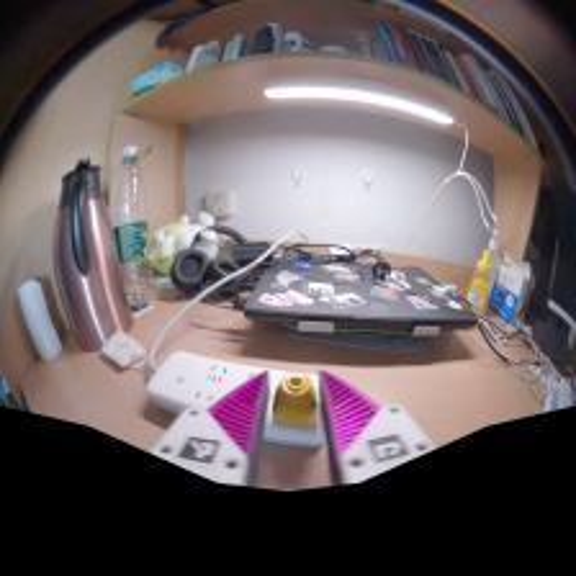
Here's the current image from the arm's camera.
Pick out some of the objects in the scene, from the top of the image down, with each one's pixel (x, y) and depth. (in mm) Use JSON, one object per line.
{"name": "clear plastic bottle", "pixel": [127, 209], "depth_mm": 312}
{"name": "green and white plush toy", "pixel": [171, 240], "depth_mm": 454}
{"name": "black headphones", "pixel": [191, 268], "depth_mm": 435}
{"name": "black laptop with stickers", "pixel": [299, 297], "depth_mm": 310}
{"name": "small white packet", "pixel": [122, 348], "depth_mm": 235}
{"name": "white power strip", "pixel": [183, 381], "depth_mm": 191}
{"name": "yellow bottle", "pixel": [294, 397], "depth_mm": 139}

